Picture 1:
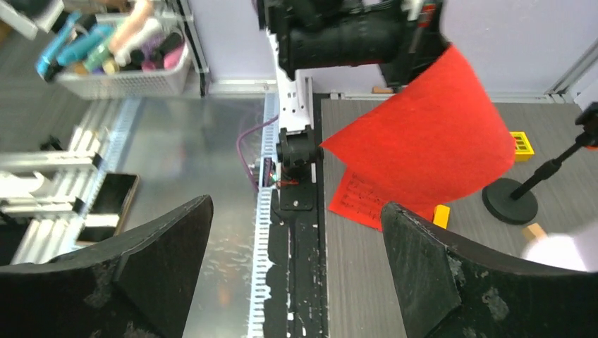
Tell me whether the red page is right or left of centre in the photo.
right

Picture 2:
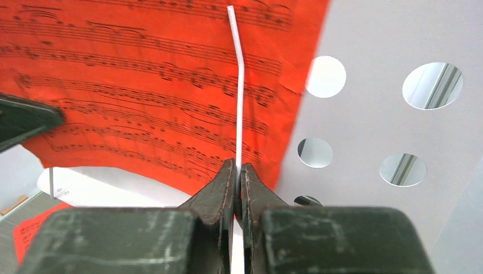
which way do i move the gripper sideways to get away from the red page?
right

